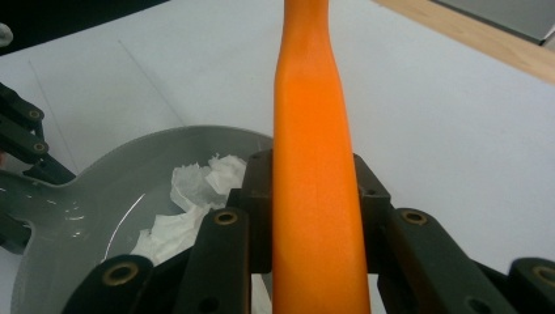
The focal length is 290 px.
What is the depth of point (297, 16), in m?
0.112
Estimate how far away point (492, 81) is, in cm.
27.6
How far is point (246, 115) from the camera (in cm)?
25.9
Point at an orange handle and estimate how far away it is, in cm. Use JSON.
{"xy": [321, 284], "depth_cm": 6.5}
